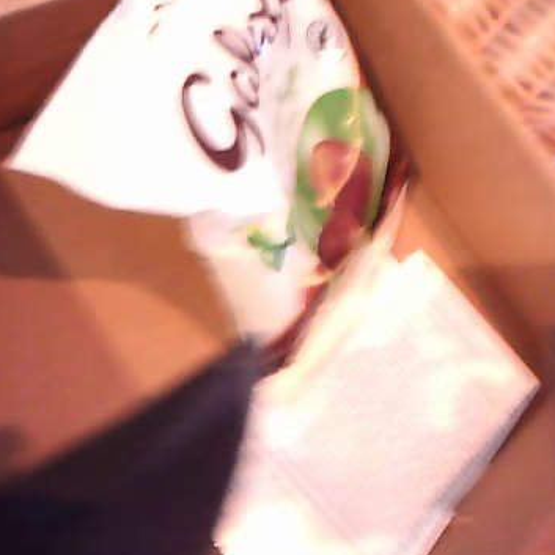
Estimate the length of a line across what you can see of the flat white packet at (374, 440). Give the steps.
True size ≈ 8.3 cm
Endpoints: (277, 374), (460, 499)
Size in pixels = sqrt((460 - 277)^2 + (499 - 374)^2) = 222 px
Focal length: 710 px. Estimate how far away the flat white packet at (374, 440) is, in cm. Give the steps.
Distance = focal length * true size / size in pixels = 710 * 8.3 / 222 = 26.5 cm
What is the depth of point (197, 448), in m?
0.096
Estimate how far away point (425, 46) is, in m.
0.274
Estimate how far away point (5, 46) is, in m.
0.200
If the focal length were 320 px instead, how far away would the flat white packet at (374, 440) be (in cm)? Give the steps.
Distance = focal length * true size / size in pixels = 320 * 8.3 / 222 = 12.0 cm
